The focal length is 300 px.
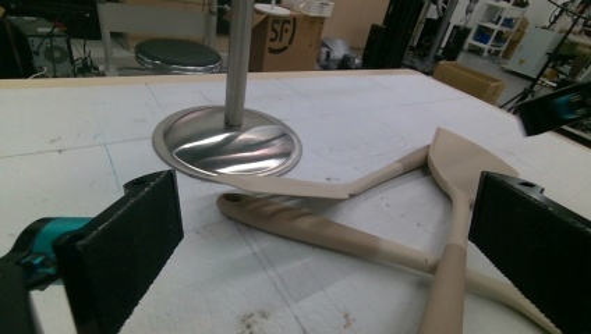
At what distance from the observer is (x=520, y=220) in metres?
0.068

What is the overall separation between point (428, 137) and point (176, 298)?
0.373 meters

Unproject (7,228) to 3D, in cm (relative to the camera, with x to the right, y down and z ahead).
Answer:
(-17.5, 3.8, 18.2)

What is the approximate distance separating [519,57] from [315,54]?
292.1 cm

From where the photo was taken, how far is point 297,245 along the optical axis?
8.49 inches

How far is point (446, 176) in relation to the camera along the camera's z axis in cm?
30.8

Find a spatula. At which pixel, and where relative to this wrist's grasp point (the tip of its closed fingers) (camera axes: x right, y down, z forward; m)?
(463, 167), offset (0.173, -0.006, 0.215)

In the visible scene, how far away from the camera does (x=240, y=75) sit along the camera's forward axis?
10.63 inches

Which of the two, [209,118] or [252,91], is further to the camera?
[252,91]

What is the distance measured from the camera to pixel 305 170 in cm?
29.4

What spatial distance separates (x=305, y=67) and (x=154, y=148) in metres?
1.936

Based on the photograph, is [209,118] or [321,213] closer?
[321,213]

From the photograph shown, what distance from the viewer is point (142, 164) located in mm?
255

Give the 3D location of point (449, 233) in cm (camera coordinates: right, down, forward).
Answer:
(12.1, 5.3, 23.8)

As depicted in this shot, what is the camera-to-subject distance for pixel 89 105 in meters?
0.317

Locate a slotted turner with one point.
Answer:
[279, 185]

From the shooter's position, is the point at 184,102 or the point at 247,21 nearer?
the point at 247,21

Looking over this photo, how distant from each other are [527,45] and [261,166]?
4.380m

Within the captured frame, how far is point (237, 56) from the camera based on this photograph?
26.0 centimetres
